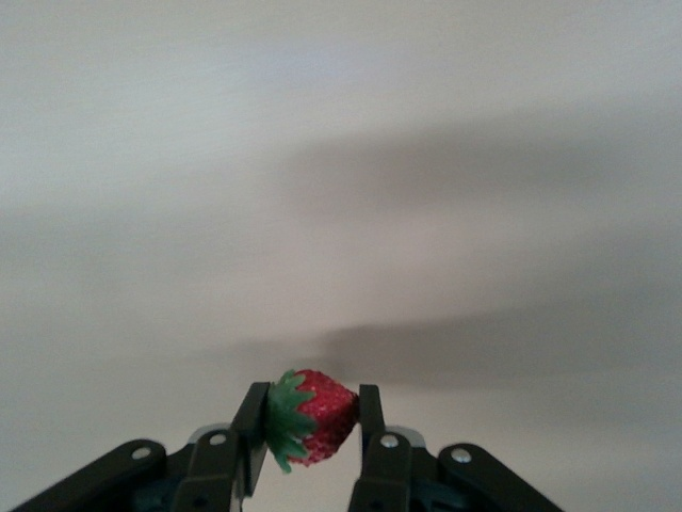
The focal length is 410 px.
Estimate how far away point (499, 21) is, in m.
0.151
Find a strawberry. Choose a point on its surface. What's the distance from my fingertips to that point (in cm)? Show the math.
Where the fingertips would meet: pixel (316, 407), depth ≈ 16.4 cm
Strawberry: pixel (311, 411), depth ≈ 13.1 cm
Forward = object depth − fingertip depth = 13.1 − 16.4 = -3.3 cm
Right of the fingertips ≈ 0.1 cm
Down from the fingertips ≈ -1.1 cm
Total distance = √(forward² + right² + down²) = √((-3.3)² + 0.1² + (-1.1)²) = 3.5 cm
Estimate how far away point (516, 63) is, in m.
0.154
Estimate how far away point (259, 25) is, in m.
0.159
